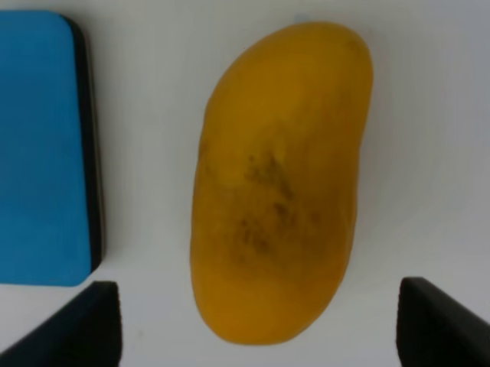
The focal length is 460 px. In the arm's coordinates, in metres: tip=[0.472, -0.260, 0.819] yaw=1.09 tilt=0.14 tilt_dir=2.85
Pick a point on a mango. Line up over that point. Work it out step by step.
Mango: at (274, 206)
Where the gripper would land: (261, 253)
Offset right in the image: about 0.005 m
Offset up in the image: about 0.016 m
Image right, in the arm's axes = (cos(yaw), sin(yaw)) = (cos(1.09), sin(1.09)) = (0.462, 0.887)
Image up, in the arm's axes = (-sin(yaw), cos(yaw)) = (-0.887, 0.462)
Move = offset right * image right + offset up * image up = 0.005 * (0.462, 0.887) + 0.016 * (-0.887, 0.462) = (-0.012, 0.012) m
Target = tip + move = (0.472, -0.260) + (-0.012, 0.012) = (0.460, -0.248) m
Distance to move = sqrt((-0.012)^2 + 0.012^2) = 0.017 m
Lined up before the move (within 0.02 m)? 0.017 < 0.02, so yes
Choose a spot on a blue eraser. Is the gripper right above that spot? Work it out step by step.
Blue eraser: at (50, 187)
Where the gripper would land: (261, 253)
Offset right in the image: about -0.085 m
Offset up in the image: about 0.012 m
Image right, in the arm's axes = (cos(yaw), sin(yaw)) = (cos(1.09), sin(1.09)) = (0.462, 0.887)
Image up, in the arm's axes = (-sin(yaw), cos(yaw)) = (-0.887, 0.462)
Move = offset right * image right + offset up * image up = -0.085 * (0.462, 0.887) + 0.012 * (-0.887, 0.462) = (-0.050, -0.070) m
Target = tip + move = (0.472, -0.260) + (-0.050, -0.070) = (0.422, -0.330) m
Distance to move = sqrt((-0.050)^2 + (-0.070)^2) = 0.086 m
Lined up (within 0.02 m)? 0.086 >= 0.02, so no
